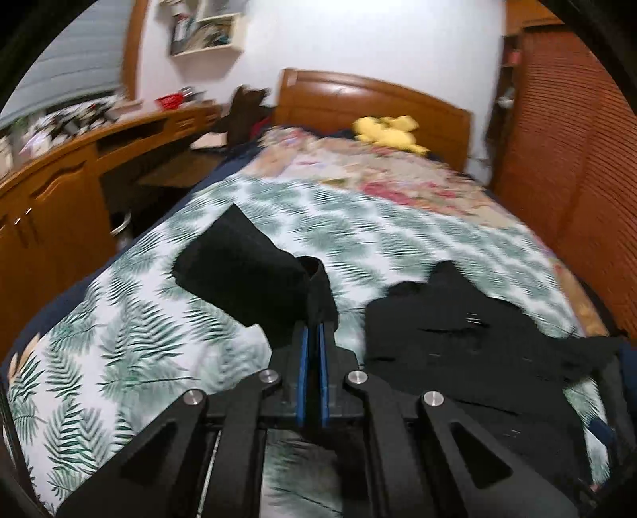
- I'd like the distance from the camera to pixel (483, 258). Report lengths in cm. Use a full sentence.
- Pixel (483, 258) lies at roughly 55.9 cm from the camera.
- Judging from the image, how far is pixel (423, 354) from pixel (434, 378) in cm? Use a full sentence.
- Measured in 3D, the distance from pixel (423, 354) to pixel (434, 378) is 3.9 cm.
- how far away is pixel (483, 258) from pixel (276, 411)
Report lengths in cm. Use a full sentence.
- Between pixel (276, 411) and pixel (483, 258), the distance is 68.4 cm.
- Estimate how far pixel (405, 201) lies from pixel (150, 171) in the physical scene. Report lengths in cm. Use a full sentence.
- Going straight from pixel (150, 171) to pixel (405, 201) covers 123.1 cm.
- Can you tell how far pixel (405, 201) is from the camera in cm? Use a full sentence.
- The camera's distance to pixel (405, 201) comes out to 81.9 cm.
